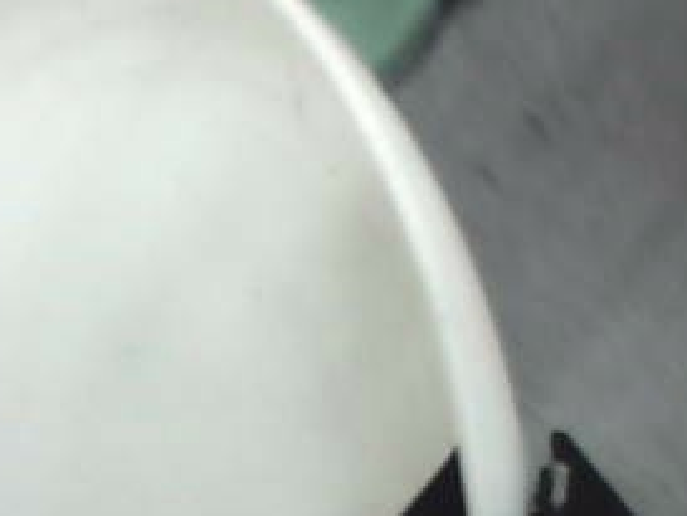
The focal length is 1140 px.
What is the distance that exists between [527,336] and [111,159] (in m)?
0.200

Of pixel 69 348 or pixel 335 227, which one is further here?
pixel 69 348

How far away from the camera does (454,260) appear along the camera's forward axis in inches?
4.27

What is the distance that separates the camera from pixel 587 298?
350mm

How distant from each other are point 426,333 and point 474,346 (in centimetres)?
2.5

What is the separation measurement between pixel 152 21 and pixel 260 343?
48 millimetres

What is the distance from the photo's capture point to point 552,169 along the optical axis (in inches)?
14.52

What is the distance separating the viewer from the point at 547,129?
1.228ft

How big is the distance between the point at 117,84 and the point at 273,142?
0.035 m

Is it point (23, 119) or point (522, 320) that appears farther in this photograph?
point (522, 320)

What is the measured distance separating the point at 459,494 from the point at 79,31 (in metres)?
0.099

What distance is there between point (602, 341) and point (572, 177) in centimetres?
5.6

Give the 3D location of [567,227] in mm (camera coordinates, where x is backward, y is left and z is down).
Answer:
(-361, -71, -9)

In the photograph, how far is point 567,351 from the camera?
346mm

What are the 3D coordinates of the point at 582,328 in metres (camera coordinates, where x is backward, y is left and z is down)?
(-0.348, -0.073, 0.022)

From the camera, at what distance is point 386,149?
11.2 centimetres

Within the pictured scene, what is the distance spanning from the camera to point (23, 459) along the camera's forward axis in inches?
7.69

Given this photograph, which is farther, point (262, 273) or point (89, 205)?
point (89, 205)

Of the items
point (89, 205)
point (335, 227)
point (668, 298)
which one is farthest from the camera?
point (668, 298)

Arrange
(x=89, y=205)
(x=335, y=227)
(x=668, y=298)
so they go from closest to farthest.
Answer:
(x=335, y=227)
(x=89, y=205)
(x=668, y=298)

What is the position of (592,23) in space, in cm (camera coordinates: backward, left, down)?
(-38.2, -8.5, -8.1)

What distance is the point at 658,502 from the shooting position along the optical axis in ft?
1.063

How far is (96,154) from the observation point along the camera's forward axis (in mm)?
182
